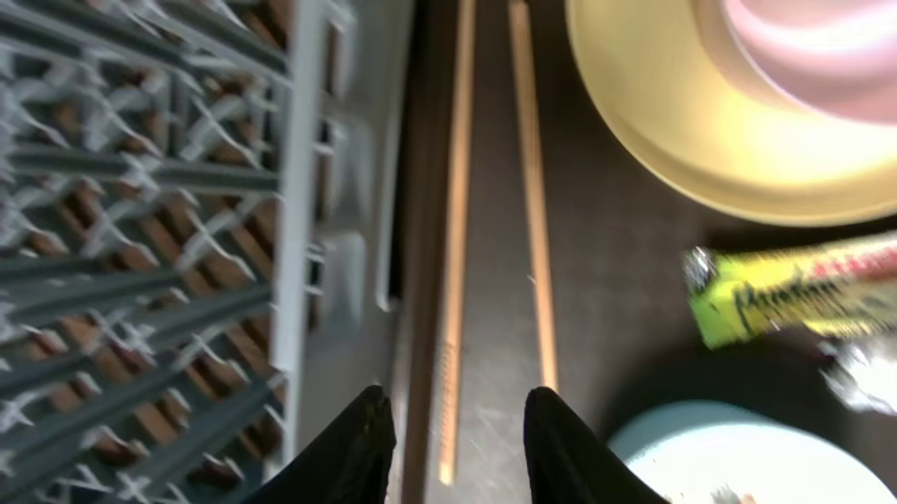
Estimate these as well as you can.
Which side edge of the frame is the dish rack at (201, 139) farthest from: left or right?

Right

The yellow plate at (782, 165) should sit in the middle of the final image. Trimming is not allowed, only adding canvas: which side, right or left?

Right

